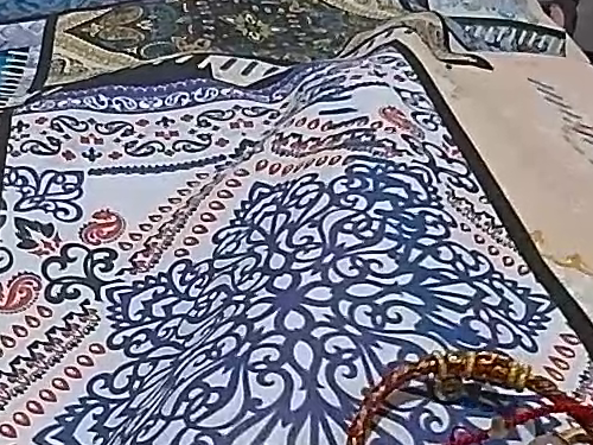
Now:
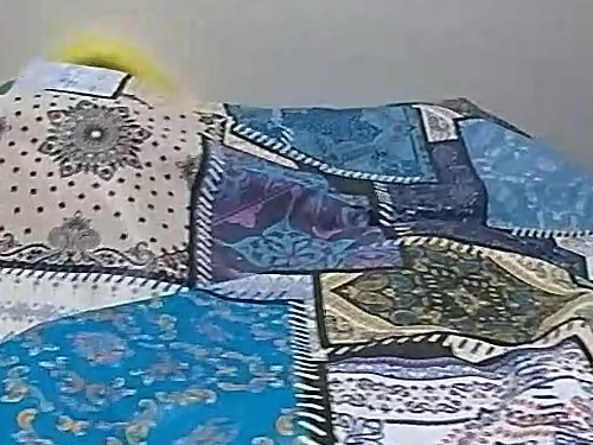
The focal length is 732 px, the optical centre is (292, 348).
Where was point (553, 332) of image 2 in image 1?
[365, 44]
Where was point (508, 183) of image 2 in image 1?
out of view
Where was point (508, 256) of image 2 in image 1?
out of view
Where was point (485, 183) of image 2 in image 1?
out of view
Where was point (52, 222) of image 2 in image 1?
out of view
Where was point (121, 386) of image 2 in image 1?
out of view
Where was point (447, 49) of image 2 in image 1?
out of view
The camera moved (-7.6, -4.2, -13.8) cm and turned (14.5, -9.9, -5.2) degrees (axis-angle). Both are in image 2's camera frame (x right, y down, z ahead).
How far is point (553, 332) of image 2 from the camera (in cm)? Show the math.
In image 1: (365, 44)
Lens distortion: too large to triangulate
Depth by eye ≈ 47.8 cm
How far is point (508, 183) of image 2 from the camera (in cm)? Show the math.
In image 1: out of view, so can't triangulate
Depth by eye ≈ 82.8 cm
